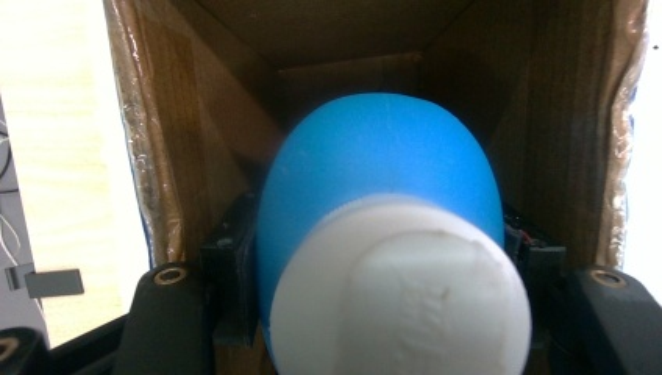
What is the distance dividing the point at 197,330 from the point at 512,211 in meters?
0.077

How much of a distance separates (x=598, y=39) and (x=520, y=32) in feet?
0.109

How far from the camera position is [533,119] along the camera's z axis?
0.304 ft

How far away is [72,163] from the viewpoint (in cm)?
25.6

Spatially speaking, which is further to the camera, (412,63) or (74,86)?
(74,86)

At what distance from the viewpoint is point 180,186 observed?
0.265 feet

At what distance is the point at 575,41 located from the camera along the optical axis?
75 mm

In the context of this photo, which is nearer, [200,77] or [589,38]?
[589,38]

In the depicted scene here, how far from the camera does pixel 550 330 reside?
72 millimetres

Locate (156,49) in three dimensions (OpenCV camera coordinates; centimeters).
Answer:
(-3.9, -3.1, 7.5)

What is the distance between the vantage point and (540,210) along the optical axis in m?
0.078

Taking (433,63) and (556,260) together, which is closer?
(556,260)

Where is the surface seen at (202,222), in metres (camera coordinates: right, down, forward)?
(-0.030, 0.008, 0.077)

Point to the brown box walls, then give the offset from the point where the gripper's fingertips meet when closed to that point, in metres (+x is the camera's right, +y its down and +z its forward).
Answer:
(180, 141), offset (-0.046, -0.019, -0.031)

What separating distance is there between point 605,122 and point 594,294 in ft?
0.112

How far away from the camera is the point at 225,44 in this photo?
119 millimetres

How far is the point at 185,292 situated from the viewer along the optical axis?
0.207ft
